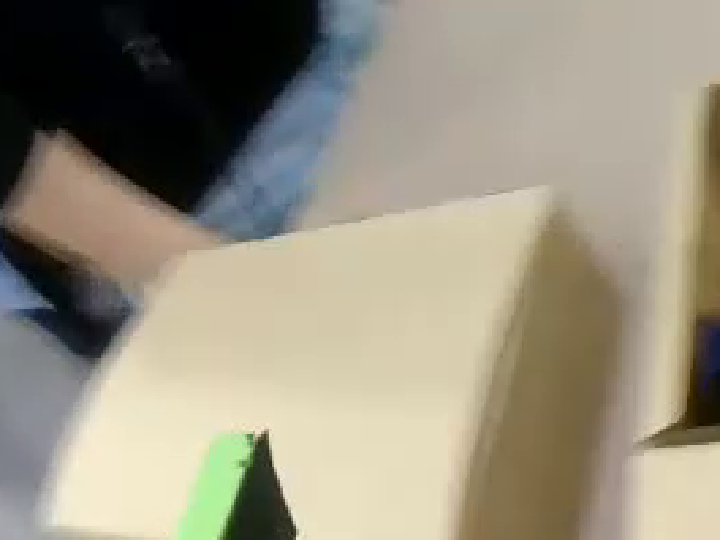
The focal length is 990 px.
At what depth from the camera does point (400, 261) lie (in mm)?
431

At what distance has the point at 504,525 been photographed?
0.352 meters

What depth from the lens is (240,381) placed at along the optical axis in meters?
0.441

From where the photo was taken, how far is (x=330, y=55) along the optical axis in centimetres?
84.5

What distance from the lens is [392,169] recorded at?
2.107 ft

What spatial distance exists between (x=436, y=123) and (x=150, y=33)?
0.738 ft

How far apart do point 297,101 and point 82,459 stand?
428 mm

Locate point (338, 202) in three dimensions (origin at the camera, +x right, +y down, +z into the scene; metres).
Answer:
(-0.015, -0.044, 0.652)

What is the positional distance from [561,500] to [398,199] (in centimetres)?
27.5

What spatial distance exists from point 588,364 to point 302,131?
17.33 inches

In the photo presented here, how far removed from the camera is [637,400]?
42.4 centimetres

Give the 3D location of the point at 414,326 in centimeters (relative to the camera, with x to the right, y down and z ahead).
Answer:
(2.2, 2.3, 39.9)

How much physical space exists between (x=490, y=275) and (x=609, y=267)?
0.379 ft

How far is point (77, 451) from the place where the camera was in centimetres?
47.4

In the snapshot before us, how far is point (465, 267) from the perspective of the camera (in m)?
0.405

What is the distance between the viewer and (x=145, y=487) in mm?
431

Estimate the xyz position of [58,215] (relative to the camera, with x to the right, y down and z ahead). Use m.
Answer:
(-0.207, -0.034, 0.654)

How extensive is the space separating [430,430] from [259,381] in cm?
10.2
